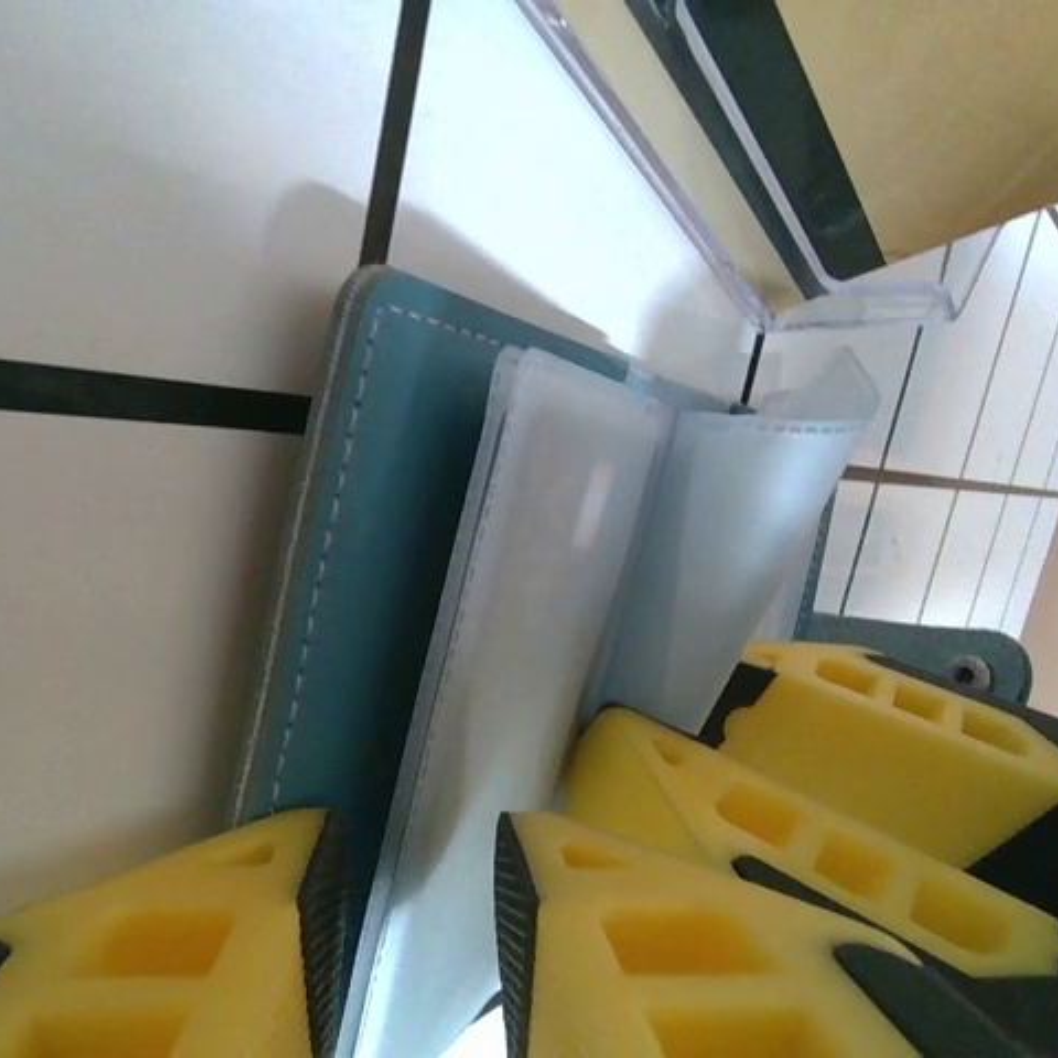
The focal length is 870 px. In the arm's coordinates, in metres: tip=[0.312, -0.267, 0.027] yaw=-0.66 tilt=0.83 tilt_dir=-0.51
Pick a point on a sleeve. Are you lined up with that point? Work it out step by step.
Sleeve: pixel (523, 618)
Where the gripper would land if lowered vertically: (398, 837)
Error right in the image ~ 0.020 m
Error up in the image ~ 0.020 m
Image right, in the arm's axes = (cos(yaw), sin(yaw)) = (cos(-0.66), sin(-0.66)) = (0.790, -0.613)
Image up, in the arm's axes = (-sin(yaw), cos(yaw)) = (0.613, 0.790)
Move = error right * image right + error up * image up = 0.020 * (0.790, -0.613) + 0.020 * (0.613, 0.790) = (0.028, 0.004) m
Target = tip + move = (0.312, -0.267) + (0.028, 0.004) = (0.340, -0.263) m
Distance to move = sqrt(0.028**2 + 0.004**2) = 0.028 m
Lined up (within 0.02 m)? 0.028 >= 0.02, so no
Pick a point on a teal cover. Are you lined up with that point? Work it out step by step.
Teal cover: pixel (325, 571)
Where the gripper would land if lowered vertically: (398, 837)
Error right in the image ~ -0.006 m
Error up in the image ~ 0.032 m
Image right, in the arm's axes = (cos(yaw), sin(yaw)) = (cos(-0.66), sin(-0.66)) = (0.790, -0.613)
Image up, in the arm's axes = (-sin(yaw), cos(yaw)) = (0.613, 0.790)
Move = error right * image right + error up * image up = -0.006 * (0.790, -0.613) + 0.032 * (0.613, 0.790) = (0.015, 0.029) m
Target = tip + move = (0.312, -0.267) + (0.015, 0.029) = (0.327, -0.238) m
Distance to move = sqrt(0.015**2 + 0.029**2) = 0.033 m
Lined up (within 0.02 m)? 0.033 >= 0.02, so no
